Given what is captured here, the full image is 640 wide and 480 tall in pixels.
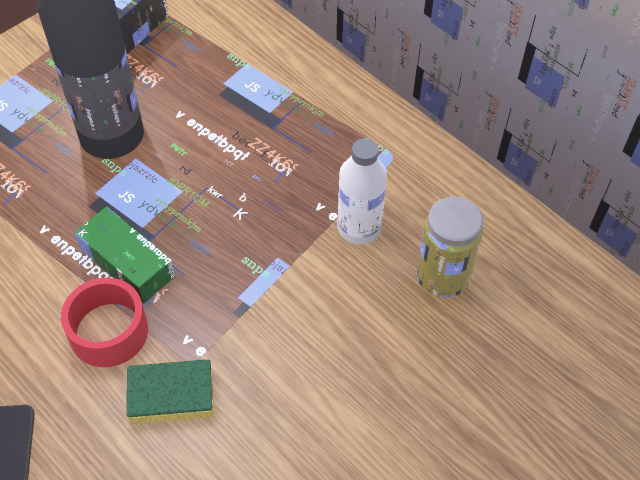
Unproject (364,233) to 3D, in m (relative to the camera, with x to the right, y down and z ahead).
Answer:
(0.055, -0.008, 1.167)

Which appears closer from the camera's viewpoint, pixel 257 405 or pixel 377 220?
pixel 257 405

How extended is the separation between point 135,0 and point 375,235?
49.1cm

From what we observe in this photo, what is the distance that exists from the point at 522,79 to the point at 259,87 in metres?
0.403

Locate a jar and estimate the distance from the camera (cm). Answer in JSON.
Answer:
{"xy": [449, 246], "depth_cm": 105.3}

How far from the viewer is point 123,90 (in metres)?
1.178

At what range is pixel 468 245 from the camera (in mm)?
1054

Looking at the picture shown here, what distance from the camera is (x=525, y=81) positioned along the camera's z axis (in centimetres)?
141.9

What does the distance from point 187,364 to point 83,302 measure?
0.151m

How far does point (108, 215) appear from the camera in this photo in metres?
1.160

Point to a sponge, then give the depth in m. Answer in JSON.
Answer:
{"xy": [169, 391], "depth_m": 1.046}

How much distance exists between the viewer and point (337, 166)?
125.4 centimetres

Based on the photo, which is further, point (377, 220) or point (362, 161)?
point (377, 220)

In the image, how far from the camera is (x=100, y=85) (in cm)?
114.5

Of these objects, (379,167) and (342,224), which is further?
(342,224)

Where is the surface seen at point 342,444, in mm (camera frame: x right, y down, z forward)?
(25, 226, 1040)

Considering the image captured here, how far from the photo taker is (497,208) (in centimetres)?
121.9

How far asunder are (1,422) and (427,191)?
0.592 meters

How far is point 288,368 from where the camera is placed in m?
1.091
